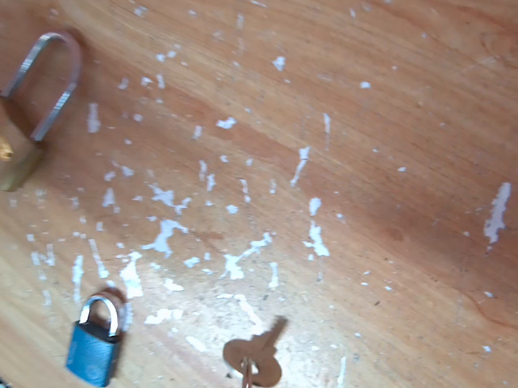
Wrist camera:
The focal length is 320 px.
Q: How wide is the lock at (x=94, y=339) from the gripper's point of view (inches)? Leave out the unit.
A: 1.4
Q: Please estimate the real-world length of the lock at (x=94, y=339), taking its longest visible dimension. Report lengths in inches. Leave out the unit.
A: 2.5
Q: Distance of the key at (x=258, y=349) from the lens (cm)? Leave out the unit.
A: 20.9
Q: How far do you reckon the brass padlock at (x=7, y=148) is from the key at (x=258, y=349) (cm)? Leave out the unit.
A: 22.7
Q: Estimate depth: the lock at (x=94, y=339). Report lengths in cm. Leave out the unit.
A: 23.2
